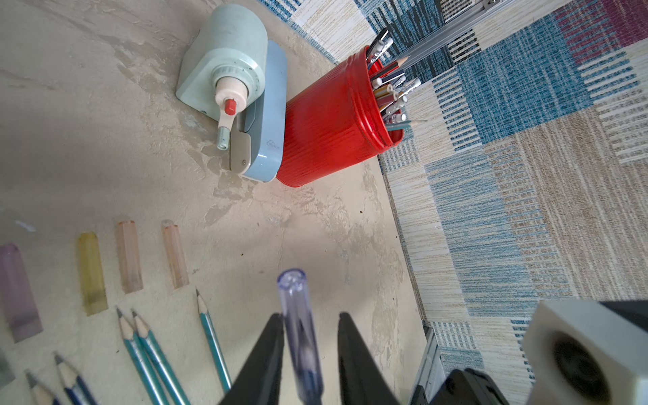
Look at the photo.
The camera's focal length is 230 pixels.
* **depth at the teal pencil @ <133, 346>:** 147 mm
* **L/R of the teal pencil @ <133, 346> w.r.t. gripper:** left
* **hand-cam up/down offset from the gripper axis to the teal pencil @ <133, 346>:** 60 mm down
